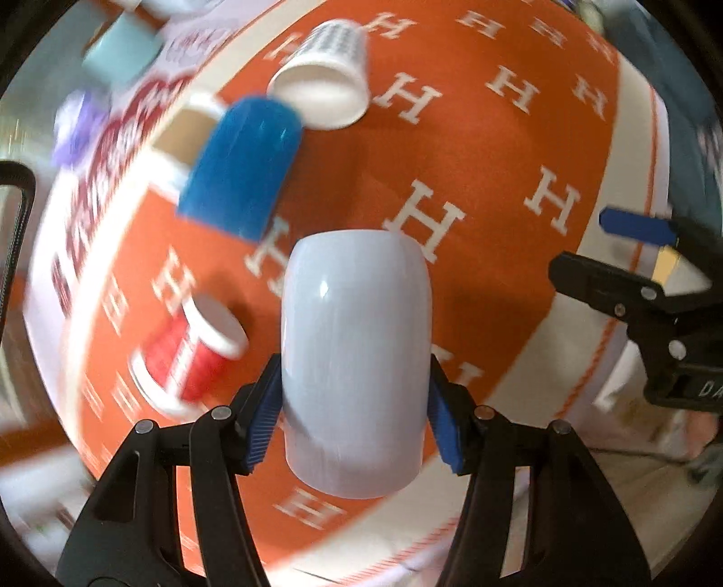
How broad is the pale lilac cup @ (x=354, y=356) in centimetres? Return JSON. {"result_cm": 5.3}
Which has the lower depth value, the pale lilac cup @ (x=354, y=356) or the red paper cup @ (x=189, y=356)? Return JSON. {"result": "pale lilac cup"}
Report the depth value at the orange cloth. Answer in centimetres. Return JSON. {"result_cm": 18.8}
